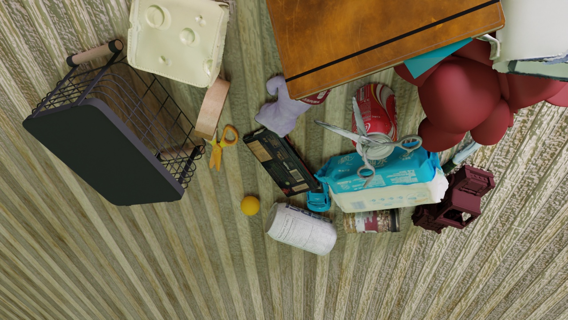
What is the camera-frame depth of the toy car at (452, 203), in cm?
73.5
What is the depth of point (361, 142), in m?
0.535
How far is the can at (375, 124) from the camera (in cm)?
58.4
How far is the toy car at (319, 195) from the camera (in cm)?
79.1
